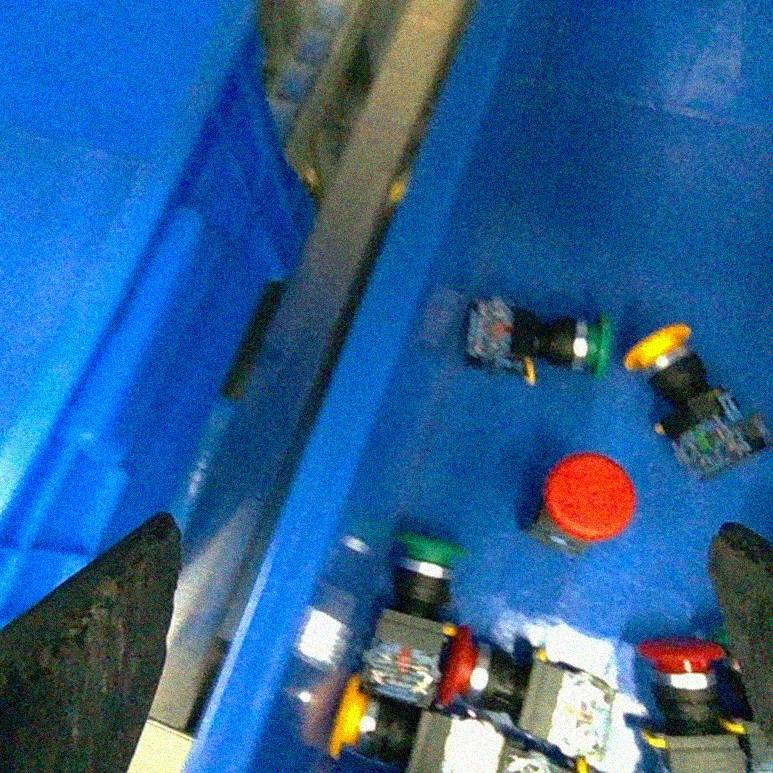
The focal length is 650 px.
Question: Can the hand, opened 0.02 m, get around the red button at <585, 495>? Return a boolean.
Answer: False

